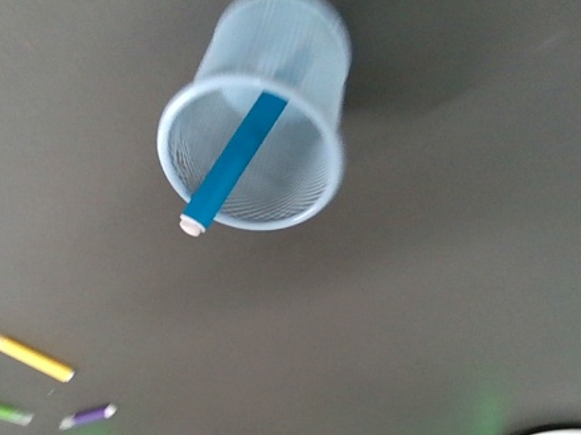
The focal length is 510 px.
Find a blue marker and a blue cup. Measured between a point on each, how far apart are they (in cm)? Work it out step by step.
Blue marker: pixel (234, 160), depth ≈ 25.1 cm
Blue cup: pixel (307, 42), depth ≈ 24.0 cm
Gap across the image ≈ 6.3 cm
Depth gap = 25.1 - 24.0 = 1.1 cm
Distance = √(gap across the image² + depth gap²) = √(6.3² + 1.1²) = 6.4 cm
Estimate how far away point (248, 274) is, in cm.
45.5
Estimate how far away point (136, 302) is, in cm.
52.2
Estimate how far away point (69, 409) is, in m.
0.779
